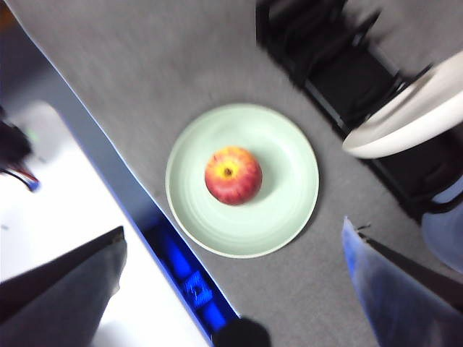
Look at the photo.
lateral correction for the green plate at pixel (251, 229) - right
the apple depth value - 38.6 centimeters
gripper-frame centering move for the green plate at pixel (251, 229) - right 1.9 centimeters, down 15.3 centimeters
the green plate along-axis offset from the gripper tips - 25.7 centimeters
